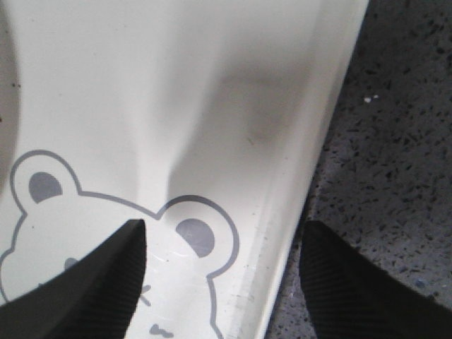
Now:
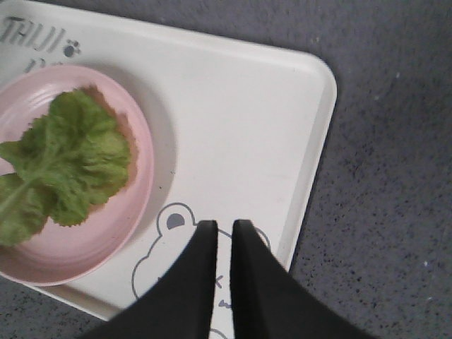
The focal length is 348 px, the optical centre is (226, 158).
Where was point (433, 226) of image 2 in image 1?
out of view
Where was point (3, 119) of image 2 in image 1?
out of view
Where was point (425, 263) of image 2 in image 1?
out of view
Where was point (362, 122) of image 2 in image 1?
out of view
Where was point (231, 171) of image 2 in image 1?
[137, 76]
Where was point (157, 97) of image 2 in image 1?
out of view
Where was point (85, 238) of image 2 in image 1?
out of view
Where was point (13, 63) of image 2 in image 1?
out of view
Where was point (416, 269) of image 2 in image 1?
out of view
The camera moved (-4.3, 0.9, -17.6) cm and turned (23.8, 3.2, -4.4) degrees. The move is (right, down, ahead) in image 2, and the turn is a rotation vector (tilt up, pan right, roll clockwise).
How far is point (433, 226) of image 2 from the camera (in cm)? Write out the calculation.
Match in image 1: out of view, so can't triangulate
Depth by eye ≈ 26.6 cm
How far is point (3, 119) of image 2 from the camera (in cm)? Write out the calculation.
Match in image 1: out of view, so can't triangulate
Depth by eye ≈ 34.8 cm
